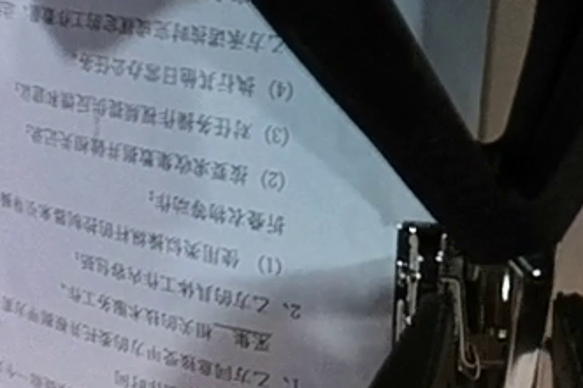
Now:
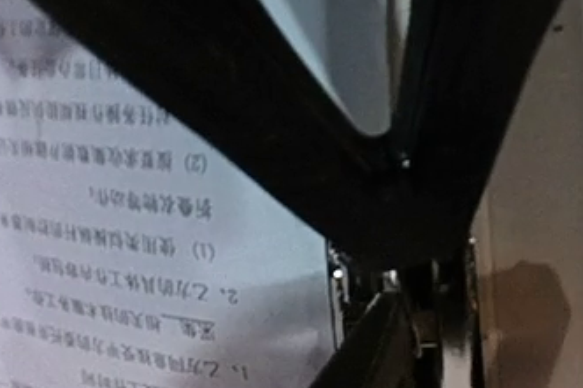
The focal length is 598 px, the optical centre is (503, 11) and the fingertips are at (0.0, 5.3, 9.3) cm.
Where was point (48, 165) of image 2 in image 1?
[104, 164]
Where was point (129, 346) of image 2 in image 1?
[172, 351]
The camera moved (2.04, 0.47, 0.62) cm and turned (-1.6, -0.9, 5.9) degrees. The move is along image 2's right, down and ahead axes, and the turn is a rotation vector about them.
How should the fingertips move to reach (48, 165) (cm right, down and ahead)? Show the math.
Same point in image 1: (104, 164)
Lens distortion: too large to triangulate
Depth by eye ≈ 10.6 cm
Right of the camera ≈ -10.4 cm
Down from the camera ≈ 3.5 cm
From the fingertips = (right, down, depth) - fingertips = (-10.4, 3.5, 10.6) - (0.0, 5.3, 9.3) = (-10.4, -1.8, 1.3) cm
Between the fingers? no
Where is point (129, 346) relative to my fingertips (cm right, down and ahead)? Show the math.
Same point in image 1: (172, 351)
Lens distortion: too large to triangulate
Depth by eye ≈ 10.3 cm
Right of the camera ≈ -8.5 cm
Down from the camera ≈ 7.6 cm
From the fingertips = (right, down, depth) - fingertips = (-8.5, 7.6, 10.3) - (0.0, 5.3, 9.3) = (-8.5, 2.3, 1.0) cm
Between the fingers? no
